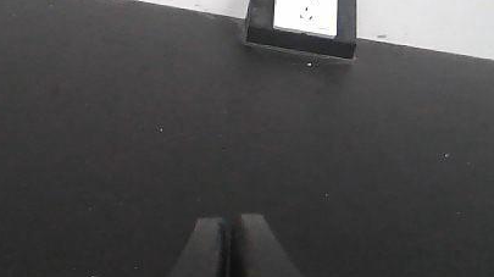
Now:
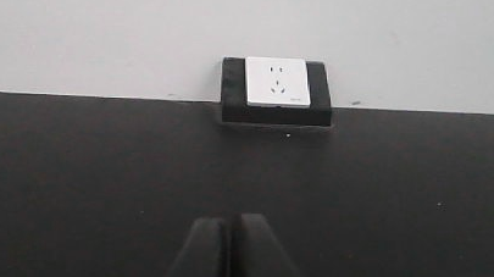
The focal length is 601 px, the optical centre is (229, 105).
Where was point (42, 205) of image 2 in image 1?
[67, 111]
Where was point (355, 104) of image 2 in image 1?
[381, 37]
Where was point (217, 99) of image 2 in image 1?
[243, 16]
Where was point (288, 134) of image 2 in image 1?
[309, 63]
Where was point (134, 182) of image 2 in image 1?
[156, 97]
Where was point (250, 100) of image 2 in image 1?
[277, 24]
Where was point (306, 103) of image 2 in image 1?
[332, 33]
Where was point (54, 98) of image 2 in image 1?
out of view
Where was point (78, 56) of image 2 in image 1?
out of view
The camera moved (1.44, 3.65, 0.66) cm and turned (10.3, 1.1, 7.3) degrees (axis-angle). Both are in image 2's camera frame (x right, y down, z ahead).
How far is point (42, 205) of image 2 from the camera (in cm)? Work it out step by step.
Same point in image 1: (67, 111)
Lens distortion: small
Without the rotation = (67, 111) rotated by (-10.3, -1.1, -7.3) degrees = (60, 243)
Parallax in y = 243 - 205 = 38 px
Pixels from centre = 243 - 105 = 138 px
Depth = (focal length * move down - pixels from centre * move ahead) / parallax = (601 * 3.65 - 138 * 0.66) / 38 = (2193.65 - 91.08) / 38 = 2102.57 / 38 = 55.3 cm
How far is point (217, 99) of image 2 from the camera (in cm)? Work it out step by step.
Same point in image 1: (243, 16)
Lens distortion: small
Without the rotation = (243, 16) rotated by (-10.3, -1.1, -7.3) degrees = (227, 124)
Parallax in y = 124 - 99 = 25 px
Pixels from centre = 124 - 105 = 19 px
Depth = (focal length * move down - pixels from centre * move ahead) / parallax = (601 * 3.65 - 19 * 0.66) / 25 = (2193.65 - 12.54) / 25 = 2181.11 / 25 = 87.2 cm
